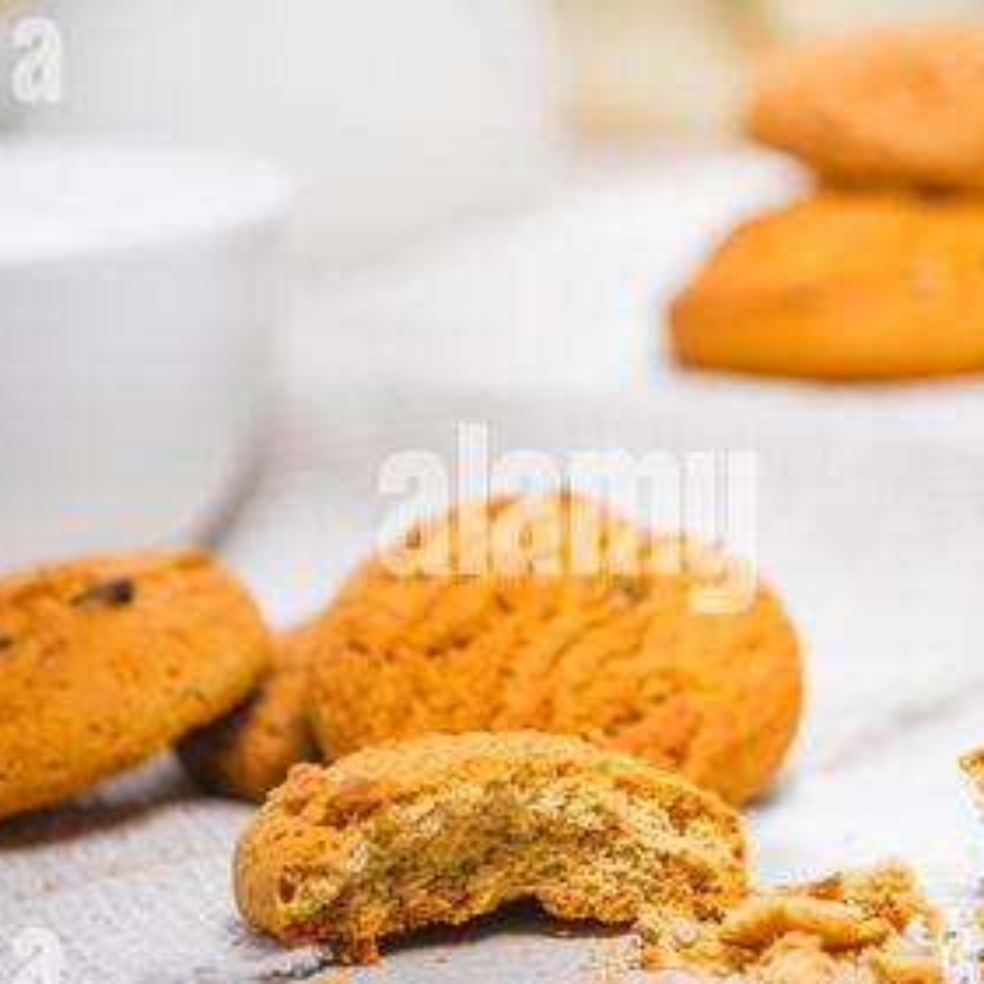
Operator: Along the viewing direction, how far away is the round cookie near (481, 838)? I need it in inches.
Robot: 16.5 inches
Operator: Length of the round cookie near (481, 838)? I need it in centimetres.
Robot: 6.3 centimetres
